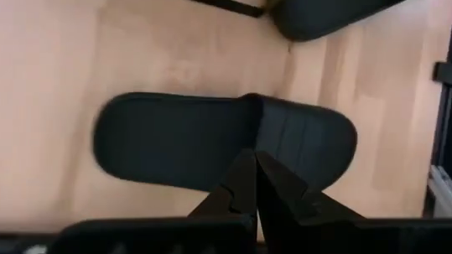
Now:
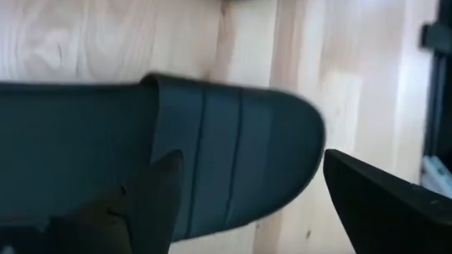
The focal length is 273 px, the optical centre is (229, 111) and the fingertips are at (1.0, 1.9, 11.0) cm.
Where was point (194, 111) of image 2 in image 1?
[278, 119]
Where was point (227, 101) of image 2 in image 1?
[297, 113]
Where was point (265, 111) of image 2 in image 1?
[320, 121]
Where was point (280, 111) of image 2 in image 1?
[327, 121]
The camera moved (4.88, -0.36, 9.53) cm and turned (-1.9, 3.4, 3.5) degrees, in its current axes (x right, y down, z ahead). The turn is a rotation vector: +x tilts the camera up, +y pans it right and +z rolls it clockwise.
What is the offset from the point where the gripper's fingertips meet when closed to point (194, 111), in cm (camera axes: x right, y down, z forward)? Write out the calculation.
Same point in image 1: (278, 119)
Lens distortion: small
With the camera's turn undone = (278, 119) rotated by (1.9, -3.4, -3.5) degrees = (262, 107)
Shift in x = 262 - 194 = 68 px
Pixels from centre = 262 - 229 = 33 px
Depth = (focal length * move right - pixels from centre * move ahead) / shift = (273 * 4.88 - 33 * 9.53) / 68 = (1332.24 - 314.49) / 68 = 1017.75 / 68 = 15.0 cm
Right of the camera = (x - centre x) * depth / focal length = (194 - 229) * 15.0 / 273 = -1.9 cm
Down from the camera = (y - centre y) * depth / focal length = (111 - 111) * 15.0 / 273 = 0.0 cm
From the fingertips = (right, down, depth) - fingertips = (-1.9, 0.0, 15.0) - (1.0, 1.9, 11.0) = (-2.9, -1.9, 4.0) cm
Between the fingers? no
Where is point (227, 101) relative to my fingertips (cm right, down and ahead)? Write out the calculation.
Same point in image 1: (297, 113)
Lens distortion: small
With the camera's turn undone = (297, 113) rotated by (1.9, -3.4, -3.5) degrees = (280, 100)
Shift in x = 280 - 227 = 53 px
Pixels from centre = 280 - 229 = 51 px
Depth = (focal length * move right - pixels from centre * move ahead) / shift = (273 * 4.88 - 51 * 9.53) / 53 = (1332.24 - 486.03) / 53 = 846.21 / 53 = 16.0 cm
Right of the camera = (x - centre x) * depth / focal length = (227 - 229) * 16.0 / 273 = -0.1 cm
Down from the camera = (y - centre y) * depth / focal length = (101 - 111) * 16.0 / 273 = -0.6 cm
From the fingertips = (right, down, depth) - fingertips = (-0.1, -0.6, 16.0) - (1.0, 1.9, 11.0) = (-1.1, -2.5, 5.0) cm
Between the fingers? no
